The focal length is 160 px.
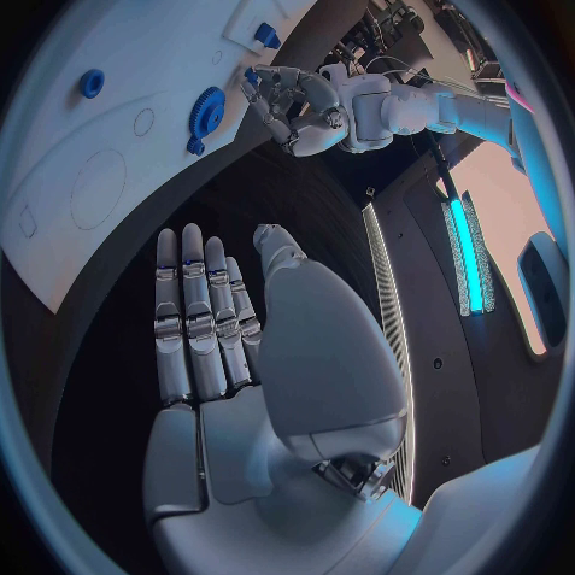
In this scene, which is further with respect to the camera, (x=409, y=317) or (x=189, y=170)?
(x=409, y=317)

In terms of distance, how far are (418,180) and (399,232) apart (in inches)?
35.49

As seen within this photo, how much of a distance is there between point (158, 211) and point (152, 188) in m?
0.072

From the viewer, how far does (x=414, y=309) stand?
4.997 ft

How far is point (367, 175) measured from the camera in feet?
8.035

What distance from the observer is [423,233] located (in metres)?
1.675

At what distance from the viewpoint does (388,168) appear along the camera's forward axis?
229.7cm

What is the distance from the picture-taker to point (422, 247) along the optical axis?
1.640 m

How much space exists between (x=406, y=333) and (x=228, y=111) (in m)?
2.044

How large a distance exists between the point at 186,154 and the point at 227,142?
0.147 meters

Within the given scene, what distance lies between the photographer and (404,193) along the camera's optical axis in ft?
6.995

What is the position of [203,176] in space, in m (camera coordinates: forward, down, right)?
(0.309, -0.205, -0.192)

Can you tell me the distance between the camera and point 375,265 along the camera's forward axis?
7.320 feet

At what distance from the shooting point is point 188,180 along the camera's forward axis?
10.07 inches

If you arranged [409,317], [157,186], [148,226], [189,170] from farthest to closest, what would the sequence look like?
[409,317]
[189,170]
[148,226]
[157,186]

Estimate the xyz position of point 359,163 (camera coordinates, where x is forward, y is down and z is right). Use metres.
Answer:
(2.334, -1.710, 1.255)

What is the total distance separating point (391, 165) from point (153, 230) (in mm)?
3372

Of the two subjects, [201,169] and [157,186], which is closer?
[157,186]

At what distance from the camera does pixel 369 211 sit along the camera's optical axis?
271.8cm

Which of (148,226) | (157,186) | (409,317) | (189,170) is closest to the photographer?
(157,186)

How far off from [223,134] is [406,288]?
2.157 meters

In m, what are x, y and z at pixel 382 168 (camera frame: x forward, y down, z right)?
(2.317, -1.700, 1.708)
